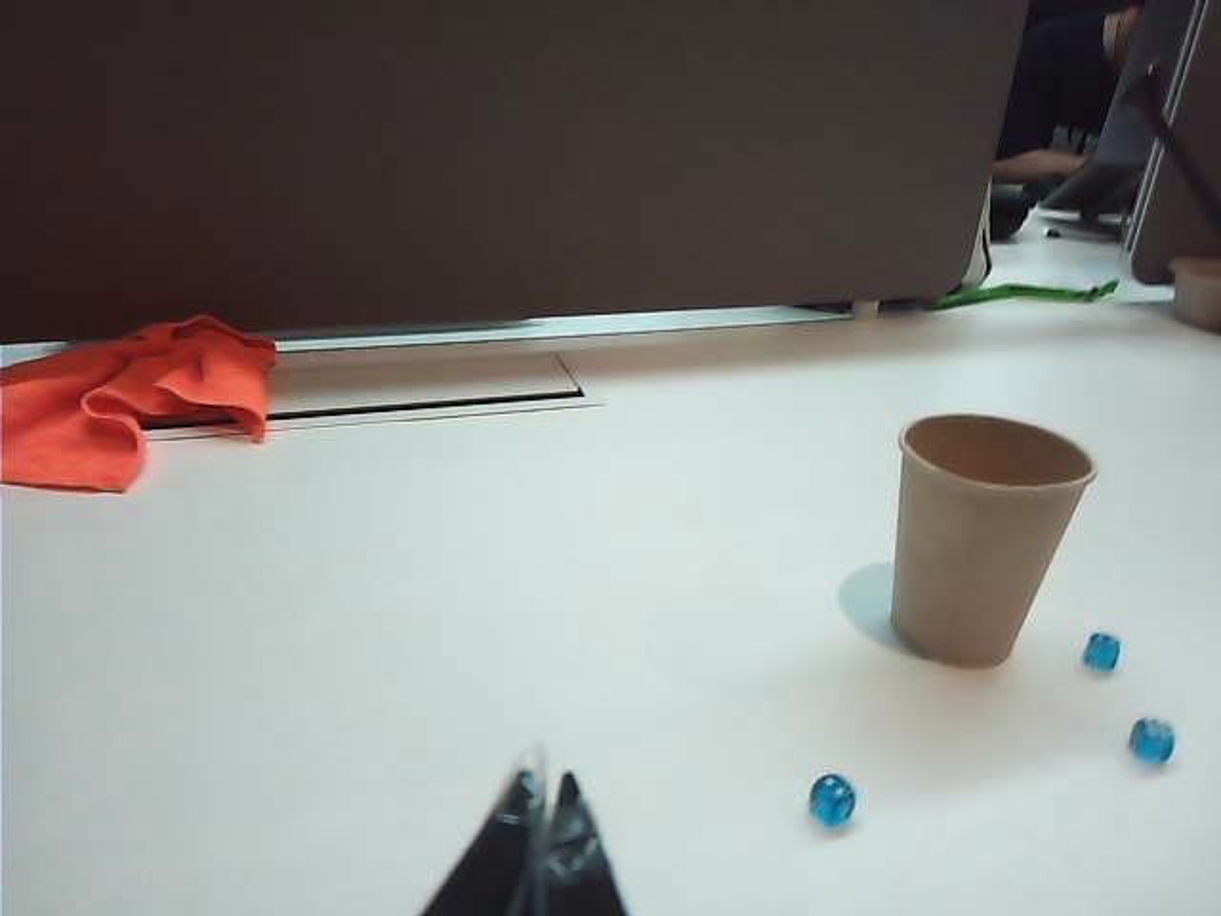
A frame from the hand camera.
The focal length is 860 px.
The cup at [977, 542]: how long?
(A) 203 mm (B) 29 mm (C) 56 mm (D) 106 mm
(D)
